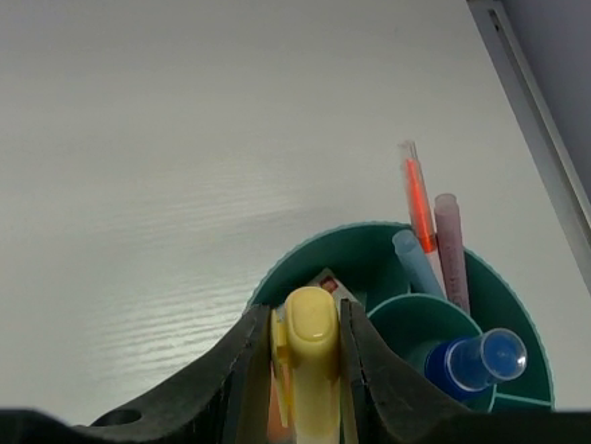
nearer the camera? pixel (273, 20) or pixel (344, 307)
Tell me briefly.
Should be pixel (344, 307).
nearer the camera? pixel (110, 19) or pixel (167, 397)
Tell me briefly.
Should be pixel (167, 397).
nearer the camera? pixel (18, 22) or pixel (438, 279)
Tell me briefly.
Should be pixel (438, 279).
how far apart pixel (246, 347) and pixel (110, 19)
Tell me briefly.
354 mm or so.
